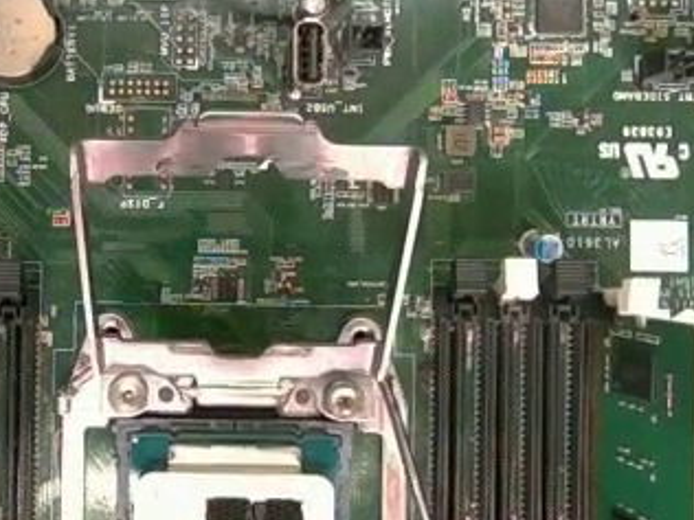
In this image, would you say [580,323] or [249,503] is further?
[580,323]

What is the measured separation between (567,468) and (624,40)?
0.10 m

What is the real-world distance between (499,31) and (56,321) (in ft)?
0.39

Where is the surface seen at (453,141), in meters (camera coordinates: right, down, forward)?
(0.023, -0.026, 0.198)

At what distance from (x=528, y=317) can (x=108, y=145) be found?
0.10 meters

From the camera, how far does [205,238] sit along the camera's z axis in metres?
0.19

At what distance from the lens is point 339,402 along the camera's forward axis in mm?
192

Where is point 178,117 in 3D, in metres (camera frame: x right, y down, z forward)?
(-0.037, -0.031, 0.187)

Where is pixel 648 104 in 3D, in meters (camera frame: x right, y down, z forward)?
(0.067, -0.035, 0.206)

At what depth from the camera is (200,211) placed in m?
0.19

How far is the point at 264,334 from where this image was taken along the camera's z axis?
0.19 metres

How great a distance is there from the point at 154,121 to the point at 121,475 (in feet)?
0.26

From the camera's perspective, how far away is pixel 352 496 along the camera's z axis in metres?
0.20

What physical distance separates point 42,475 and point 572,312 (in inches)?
4.66

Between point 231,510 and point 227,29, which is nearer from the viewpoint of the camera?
point 231,510

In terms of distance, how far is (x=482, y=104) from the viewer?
200 millimetres

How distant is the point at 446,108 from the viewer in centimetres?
19.9

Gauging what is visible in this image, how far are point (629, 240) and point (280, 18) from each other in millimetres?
92

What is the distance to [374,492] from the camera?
19.7cm

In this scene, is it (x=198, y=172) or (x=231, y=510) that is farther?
(x=198, y=172)

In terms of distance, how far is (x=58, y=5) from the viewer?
0.18m
